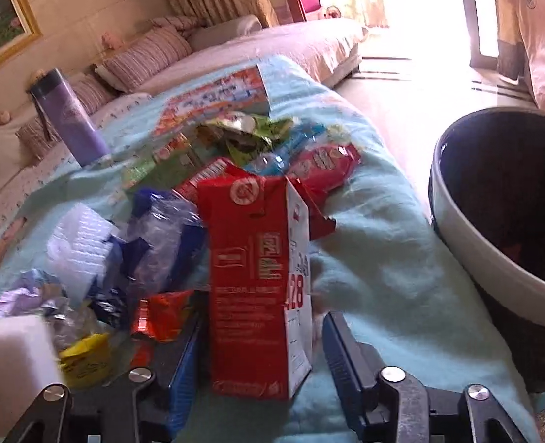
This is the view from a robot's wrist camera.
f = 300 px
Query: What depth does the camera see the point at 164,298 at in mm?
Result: It's about 126 millimeters away.
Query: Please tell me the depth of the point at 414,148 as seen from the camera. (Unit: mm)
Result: It's about 1076 millimeters away.
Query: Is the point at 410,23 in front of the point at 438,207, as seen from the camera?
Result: nope
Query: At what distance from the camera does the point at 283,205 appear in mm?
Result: I'd say 101 millimeters.
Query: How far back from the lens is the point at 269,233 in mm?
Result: Somewhere near 100 millimeters.
